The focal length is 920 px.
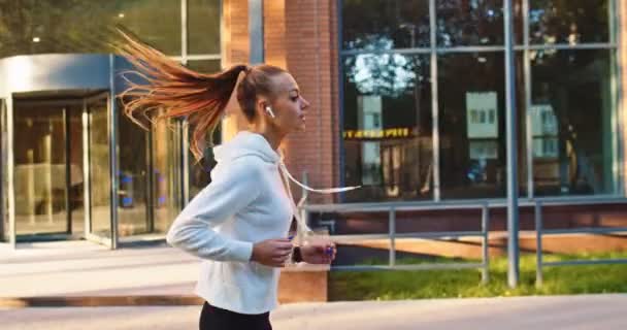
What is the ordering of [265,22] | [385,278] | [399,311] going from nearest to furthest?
1. [399,311]
2. [385,278]
3. [265,22]

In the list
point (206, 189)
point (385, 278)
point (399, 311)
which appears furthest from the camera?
point (385, 278)

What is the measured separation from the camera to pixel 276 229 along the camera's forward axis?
122 inches

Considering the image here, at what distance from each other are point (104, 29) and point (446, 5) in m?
5.70

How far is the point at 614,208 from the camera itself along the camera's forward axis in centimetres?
1386

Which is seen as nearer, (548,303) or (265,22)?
(548,303)

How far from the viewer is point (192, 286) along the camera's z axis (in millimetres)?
9734

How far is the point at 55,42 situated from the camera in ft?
50.6

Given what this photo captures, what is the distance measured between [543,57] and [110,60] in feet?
21.8

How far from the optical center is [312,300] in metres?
9.19

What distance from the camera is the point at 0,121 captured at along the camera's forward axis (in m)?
15.7

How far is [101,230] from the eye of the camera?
608 inches

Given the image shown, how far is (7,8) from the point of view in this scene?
15.6m

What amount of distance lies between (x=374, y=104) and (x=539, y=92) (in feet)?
8.54

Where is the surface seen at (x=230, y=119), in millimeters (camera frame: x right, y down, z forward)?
(-1352, -748, 14914)

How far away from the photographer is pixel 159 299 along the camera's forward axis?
915 centimetres

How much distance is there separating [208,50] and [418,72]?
3.59m

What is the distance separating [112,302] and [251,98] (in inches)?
255

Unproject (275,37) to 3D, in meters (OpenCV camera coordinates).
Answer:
(-0.58, -1.96, 14.05)

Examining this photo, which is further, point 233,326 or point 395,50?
point 395,50

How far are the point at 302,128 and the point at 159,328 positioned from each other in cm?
517

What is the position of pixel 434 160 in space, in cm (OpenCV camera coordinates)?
(190, -7, 1438)

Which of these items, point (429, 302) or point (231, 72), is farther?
point (429, 302)
